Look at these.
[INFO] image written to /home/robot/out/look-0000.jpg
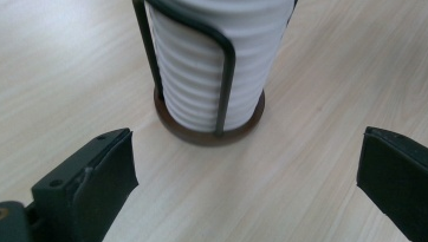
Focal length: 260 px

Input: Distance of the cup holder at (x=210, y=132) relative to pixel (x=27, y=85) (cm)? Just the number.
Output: 18.1
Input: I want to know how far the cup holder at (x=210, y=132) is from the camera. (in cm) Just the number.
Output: 22.7
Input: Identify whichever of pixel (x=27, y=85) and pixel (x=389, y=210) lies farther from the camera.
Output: pixel (x=27, y=85)
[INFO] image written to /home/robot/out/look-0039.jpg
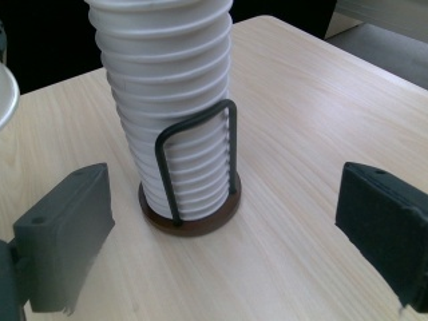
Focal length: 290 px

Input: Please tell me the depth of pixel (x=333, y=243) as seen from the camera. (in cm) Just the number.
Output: 26.8
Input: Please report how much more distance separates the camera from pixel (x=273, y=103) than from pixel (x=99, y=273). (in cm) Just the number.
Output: 15.6
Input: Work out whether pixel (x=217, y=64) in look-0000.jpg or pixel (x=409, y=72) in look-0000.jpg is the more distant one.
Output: pixel (x=409, y=72) in look-0000.jpg
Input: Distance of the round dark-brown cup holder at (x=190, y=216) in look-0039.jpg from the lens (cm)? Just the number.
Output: 26.8
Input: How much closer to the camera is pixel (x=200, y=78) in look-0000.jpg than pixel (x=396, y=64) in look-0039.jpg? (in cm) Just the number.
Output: 144.8
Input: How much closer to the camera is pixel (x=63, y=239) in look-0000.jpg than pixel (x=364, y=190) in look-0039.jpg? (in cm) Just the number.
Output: 2.3
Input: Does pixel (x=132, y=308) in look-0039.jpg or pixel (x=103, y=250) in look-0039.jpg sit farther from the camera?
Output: pixel (x=103, y=250) in look-0039.jpg
